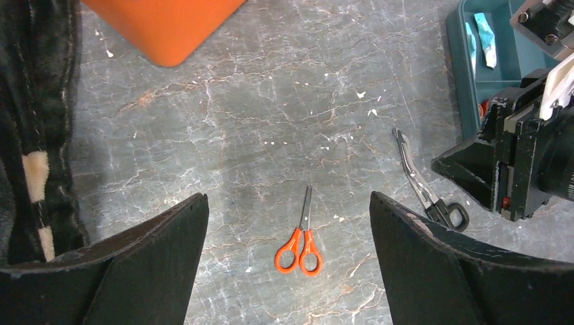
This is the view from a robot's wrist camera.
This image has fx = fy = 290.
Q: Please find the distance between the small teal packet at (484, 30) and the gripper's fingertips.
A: 38.1 cm.
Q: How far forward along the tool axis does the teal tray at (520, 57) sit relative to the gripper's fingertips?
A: 27.2 cm.
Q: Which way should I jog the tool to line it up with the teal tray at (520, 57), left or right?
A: Right.
